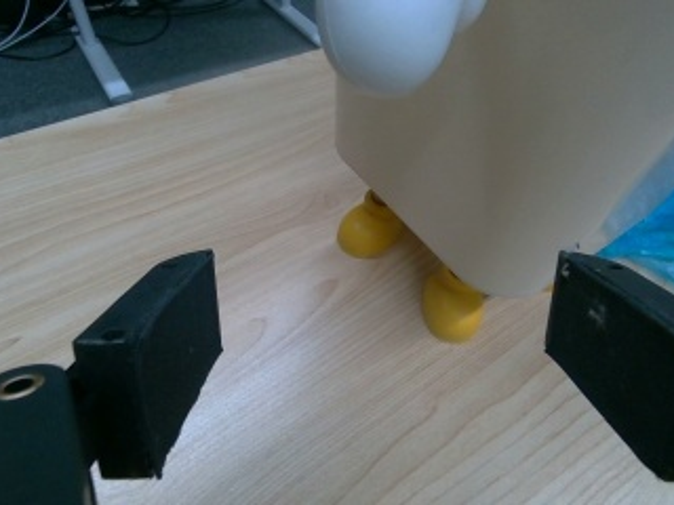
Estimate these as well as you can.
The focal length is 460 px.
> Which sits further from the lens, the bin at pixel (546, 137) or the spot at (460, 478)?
I think the spot at (460, 478).
